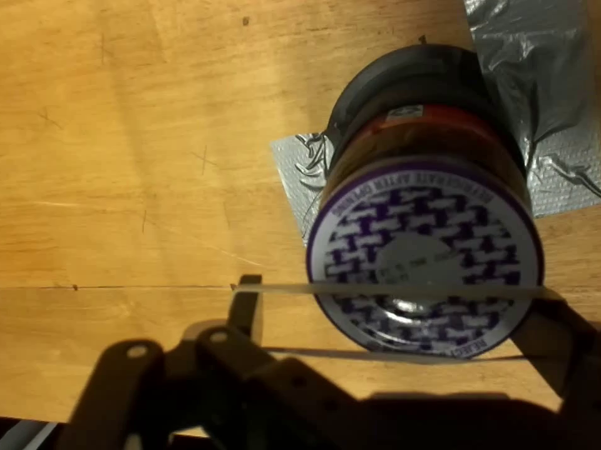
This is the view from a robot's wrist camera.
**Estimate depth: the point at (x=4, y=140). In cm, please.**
32.2 centimetres.

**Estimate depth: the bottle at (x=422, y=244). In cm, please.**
14.1 centimetres.

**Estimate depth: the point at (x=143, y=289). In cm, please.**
34.8 centimetres.

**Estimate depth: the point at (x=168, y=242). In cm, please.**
32.3 centimetres.

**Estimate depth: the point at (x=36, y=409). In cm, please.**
44.8 centimetres.

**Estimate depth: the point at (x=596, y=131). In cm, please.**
22.9 centimetres.

